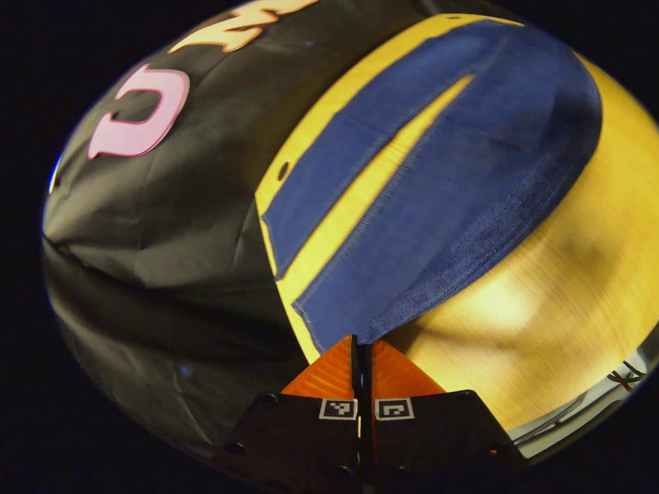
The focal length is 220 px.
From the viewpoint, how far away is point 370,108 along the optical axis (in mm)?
267

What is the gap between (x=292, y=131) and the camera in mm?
487

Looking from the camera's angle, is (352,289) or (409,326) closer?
(409,326)

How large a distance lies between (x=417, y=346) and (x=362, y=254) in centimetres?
11.4

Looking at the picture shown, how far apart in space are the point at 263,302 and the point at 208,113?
61.5cm

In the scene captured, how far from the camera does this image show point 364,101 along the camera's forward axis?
285 millimetres

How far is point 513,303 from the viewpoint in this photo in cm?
10.3

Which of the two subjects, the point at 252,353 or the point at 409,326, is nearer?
the point at 409,326

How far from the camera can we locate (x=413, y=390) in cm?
6.7

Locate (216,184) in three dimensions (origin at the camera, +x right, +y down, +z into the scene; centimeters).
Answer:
(-29.9, -18.0, 49.7)

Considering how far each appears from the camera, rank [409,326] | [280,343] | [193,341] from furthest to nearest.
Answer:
1. [280,343]
2. [193,341]
3. [409,326]

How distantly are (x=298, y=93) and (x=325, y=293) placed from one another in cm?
51.0

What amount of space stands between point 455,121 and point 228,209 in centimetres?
57.4

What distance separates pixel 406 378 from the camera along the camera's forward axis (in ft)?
0.255

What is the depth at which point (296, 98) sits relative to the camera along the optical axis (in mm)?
415

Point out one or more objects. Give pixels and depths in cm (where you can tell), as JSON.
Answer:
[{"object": "wooden table", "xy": [585, 287]}, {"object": "jeans", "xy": [427, 198], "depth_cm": 17.2}]

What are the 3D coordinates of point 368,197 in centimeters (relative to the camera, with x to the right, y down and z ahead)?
(4.3, -6.2, 23.5)

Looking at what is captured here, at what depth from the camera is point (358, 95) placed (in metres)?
0.303
